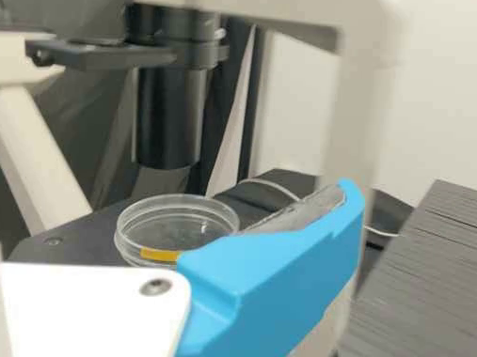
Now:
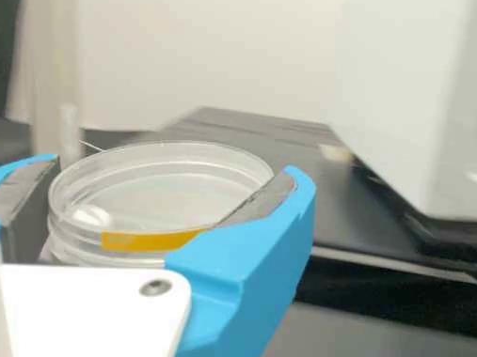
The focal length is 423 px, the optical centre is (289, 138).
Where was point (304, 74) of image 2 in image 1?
out of view
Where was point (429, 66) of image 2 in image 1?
out of view
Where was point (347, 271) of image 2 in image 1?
out of view
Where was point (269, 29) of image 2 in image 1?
out of view
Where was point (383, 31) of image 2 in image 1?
out of view
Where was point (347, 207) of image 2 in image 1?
out of view
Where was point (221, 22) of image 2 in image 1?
out of view
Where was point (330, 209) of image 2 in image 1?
out of view
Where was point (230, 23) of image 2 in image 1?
out of view
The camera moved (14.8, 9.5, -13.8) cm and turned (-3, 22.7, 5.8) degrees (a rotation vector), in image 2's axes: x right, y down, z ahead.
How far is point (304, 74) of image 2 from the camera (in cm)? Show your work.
Same point in image 1: out of view, so can't triangulate
Estimated depth ≈ 86.2 cm
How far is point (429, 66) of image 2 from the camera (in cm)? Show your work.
Same point in image 1: out of view, so can't triangulate
Estimated depth ≈ 33.0 cm
